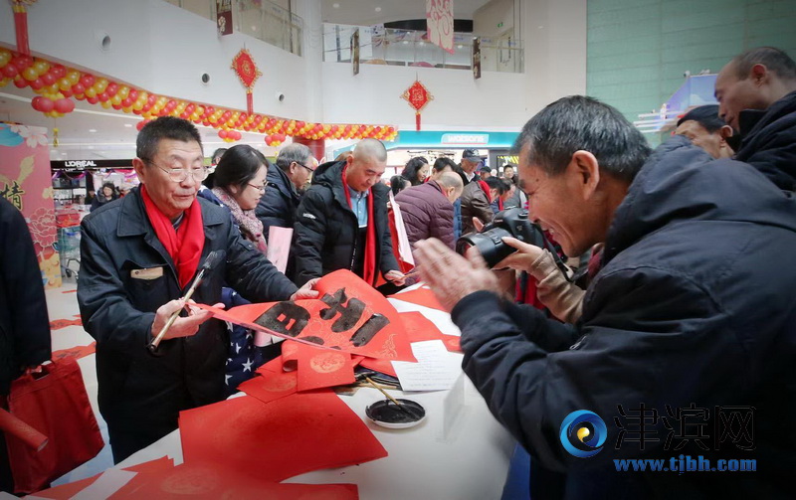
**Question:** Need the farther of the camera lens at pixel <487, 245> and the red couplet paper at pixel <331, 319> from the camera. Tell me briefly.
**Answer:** The farther one is the red couplet paper.

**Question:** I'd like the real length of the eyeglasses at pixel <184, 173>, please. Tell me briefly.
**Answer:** It comes to about 4.8 in.

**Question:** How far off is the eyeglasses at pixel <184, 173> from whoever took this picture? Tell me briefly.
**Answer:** It's 47.5 in away.

